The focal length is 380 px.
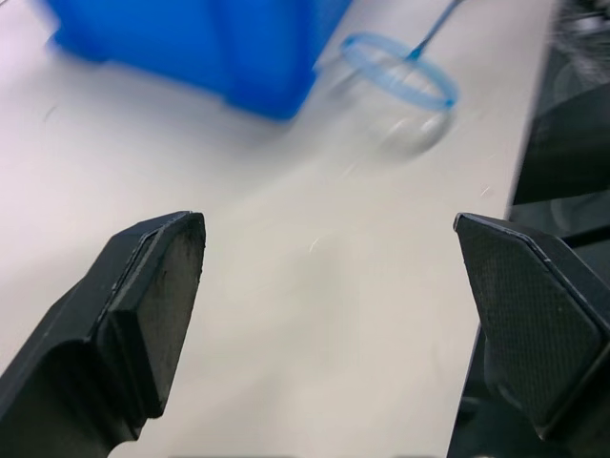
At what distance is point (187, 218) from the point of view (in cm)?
8.1

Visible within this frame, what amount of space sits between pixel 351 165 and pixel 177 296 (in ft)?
0.47

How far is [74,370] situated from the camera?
0.183 feet

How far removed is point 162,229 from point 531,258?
2.79 inches

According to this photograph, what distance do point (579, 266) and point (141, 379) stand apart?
8.0 cm

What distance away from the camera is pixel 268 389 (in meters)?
0.11

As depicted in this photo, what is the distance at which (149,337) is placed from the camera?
63 millimetres

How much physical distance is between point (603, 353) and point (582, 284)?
0.01m

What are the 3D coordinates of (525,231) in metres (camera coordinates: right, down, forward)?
(0.045, 0.001, 0.075)

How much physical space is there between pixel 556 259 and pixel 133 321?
0.241ft

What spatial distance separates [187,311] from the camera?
0.09 m

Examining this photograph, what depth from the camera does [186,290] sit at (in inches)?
3.33

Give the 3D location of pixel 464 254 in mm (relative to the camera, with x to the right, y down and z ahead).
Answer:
(41, 6, 94)

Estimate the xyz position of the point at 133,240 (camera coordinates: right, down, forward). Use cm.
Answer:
(-3.2, 0.2, 7.1)

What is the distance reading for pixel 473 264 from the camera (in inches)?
3.54

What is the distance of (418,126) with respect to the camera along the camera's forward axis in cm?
21.1

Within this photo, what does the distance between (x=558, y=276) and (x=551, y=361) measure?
0.048 ft

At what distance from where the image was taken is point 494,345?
0.08m
